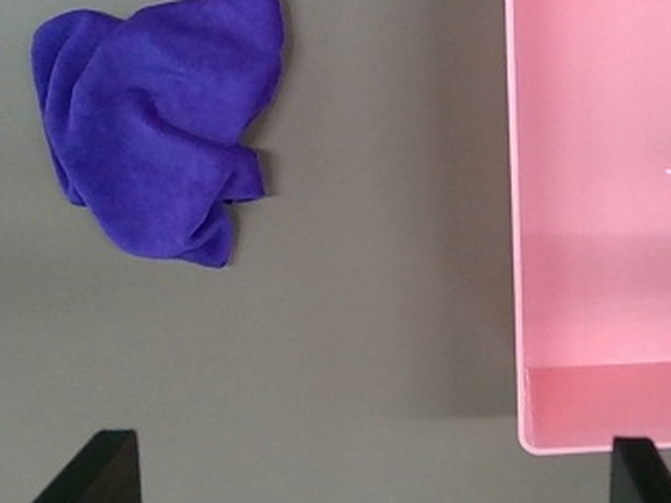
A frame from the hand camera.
Prompt: Camera-to-surface at x=110, y=319 range in centimeters?
Response: 64.7 cm

Prompt: Let me know whether the surface at x=30, y=398 is farther from the camera than 50 cm. Reply YES or NO.
Response: YES

Prompt: What distance is the surface at x=618, y=125 from the camera at in centimeters?
Response: 54.3 cm

